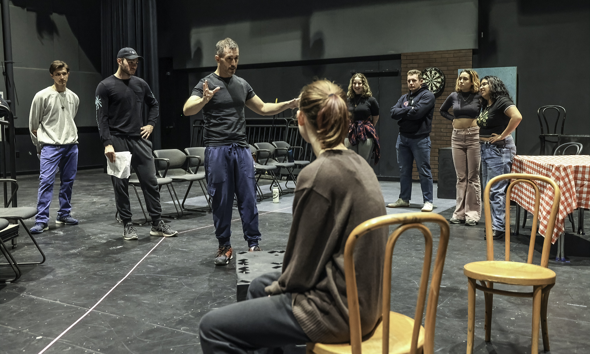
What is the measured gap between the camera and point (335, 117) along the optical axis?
149 cm

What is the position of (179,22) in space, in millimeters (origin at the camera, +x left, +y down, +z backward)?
(2495, -3345, -10820)

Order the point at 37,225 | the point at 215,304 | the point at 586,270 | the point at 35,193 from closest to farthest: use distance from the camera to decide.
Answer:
1. the point at 215,304
2. the point at 586,270
3. the point at 37,225
4. the point at 35,193

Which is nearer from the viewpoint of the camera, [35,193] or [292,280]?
[292,280]

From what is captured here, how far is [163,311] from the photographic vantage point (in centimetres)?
280

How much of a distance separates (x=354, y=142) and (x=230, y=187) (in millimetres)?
2568

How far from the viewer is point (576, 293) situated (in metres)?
2.99

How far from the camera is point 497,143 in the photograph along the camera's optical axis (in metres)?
4.32

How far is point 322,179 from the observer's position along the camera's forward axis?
140 centimetres

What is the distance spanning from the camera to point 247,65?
395 inches

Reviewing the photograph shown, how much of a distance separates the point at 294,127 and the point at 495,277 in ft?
25.1

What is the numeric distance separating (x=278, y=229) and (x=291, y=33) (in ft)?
18.0

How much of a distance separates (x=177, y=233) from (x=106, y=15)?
320 inches

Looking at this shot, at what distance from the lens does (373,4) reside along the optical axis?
862cm

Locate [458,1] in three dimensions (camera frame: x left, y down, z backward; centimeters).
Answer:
(-257, -275, -786)

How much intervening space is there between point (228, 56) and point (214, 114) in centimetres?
41

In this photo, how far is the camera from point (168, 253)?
4074 mm

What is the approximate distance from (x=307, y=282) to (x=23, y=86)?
10671 millimetres

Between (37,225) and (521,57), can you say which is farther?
(521,57)

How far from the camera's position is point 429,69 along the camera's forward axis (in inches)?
322

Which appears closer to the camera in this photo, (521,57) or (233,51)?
(233,51)

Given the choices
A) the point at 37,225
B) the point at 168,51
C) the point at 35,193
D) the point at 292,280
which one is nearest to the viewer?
the point at 292,280

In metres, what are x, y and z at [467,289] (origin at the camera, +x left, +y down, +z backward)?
(-1.07, 0.70, -3.11)
